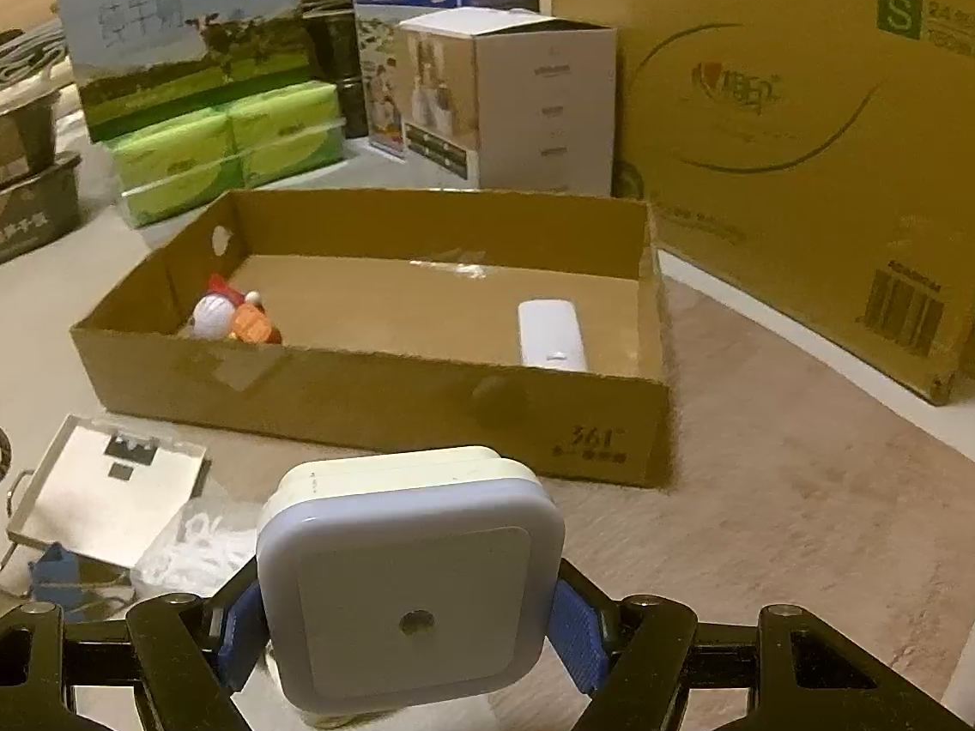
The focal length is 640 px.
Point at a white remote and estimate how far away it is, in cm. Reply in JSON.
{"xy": [548, 323], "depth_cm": 39.7}
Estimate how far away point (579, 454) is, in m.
0.299
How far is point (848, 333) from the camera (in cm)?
36.3
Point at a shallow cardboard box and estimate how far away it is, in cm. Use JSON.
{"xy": [390, 293], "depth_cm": 45.8}
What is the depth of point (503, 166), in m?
0.442
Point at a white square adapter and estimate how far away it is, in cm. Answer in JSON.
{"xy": [409, 575], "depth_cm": 10.7}
